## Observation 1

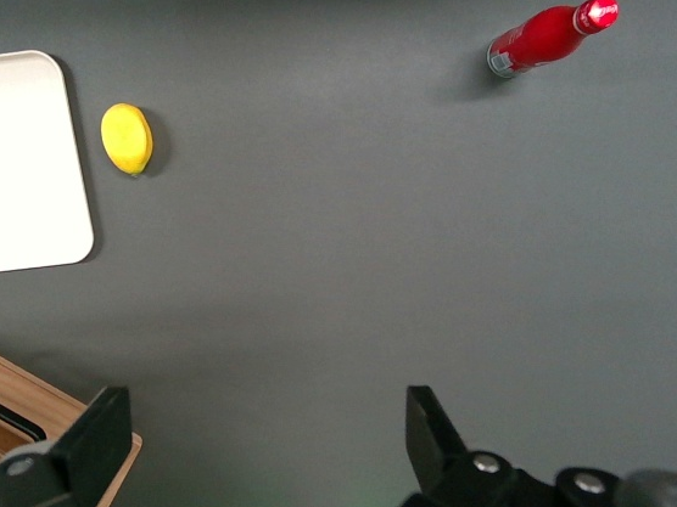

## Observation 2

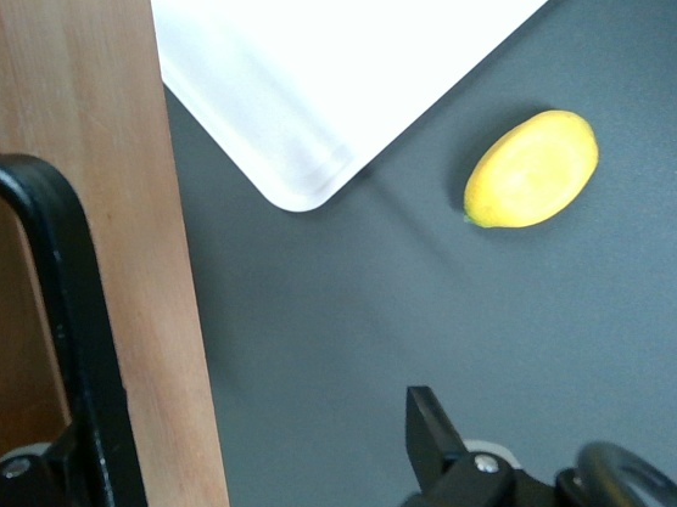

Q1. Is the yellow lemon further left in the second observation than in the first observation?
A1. No

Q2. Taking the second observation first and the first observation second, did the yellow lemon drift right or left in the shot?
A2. Left

